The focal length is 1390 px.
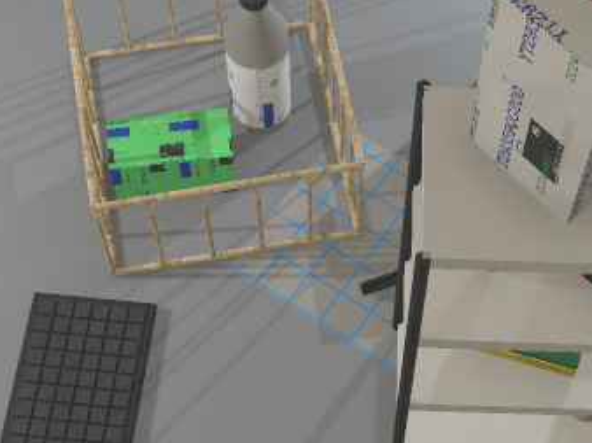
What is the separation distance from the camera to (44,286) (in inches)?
59.37

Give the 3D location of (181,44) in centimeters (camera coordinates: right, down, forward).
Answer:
(-13.5, -20.9, 165.0)

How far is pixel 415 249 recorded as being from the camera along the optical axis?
3.852 feet

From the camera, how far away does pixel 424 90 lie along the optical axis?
107.7 cm

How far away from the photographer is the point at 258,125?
1576 mm

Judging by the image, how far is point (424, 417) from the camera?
1409 mm

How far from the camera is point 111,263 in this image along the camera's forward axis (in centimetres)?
148.2

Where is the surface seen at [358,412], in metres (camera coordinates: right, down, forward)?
(0.064, 0.197, 1.431)

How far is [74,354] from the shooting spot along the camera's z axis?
1450 millimetres

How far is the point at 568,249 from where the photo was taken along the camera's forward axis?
100.8cm

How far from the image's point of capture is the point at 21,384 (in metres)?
1.436
